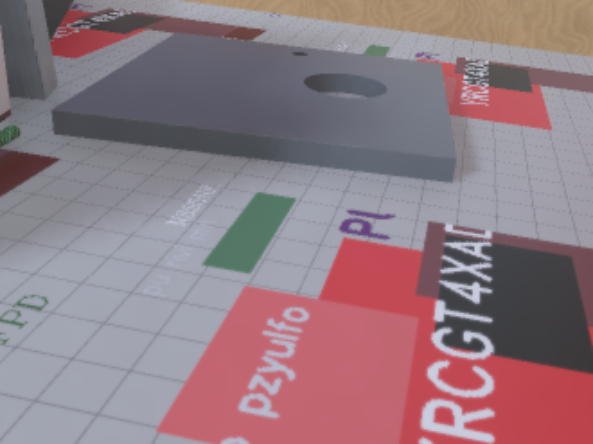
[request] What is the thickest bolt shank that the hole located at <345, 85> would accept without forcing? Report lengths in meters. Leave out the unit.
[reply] 0.048
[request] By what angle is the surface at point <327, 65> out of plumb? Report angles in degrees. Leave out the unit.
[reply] 89
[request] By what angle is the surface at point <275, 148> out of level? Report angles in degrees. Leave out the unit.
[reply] 90
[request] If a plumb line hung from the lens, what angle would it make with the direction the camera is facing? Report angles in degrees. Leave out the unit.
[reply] 62
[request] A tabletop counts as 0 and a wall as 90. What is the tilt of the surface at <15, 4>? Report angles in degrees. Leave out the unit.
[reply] 79
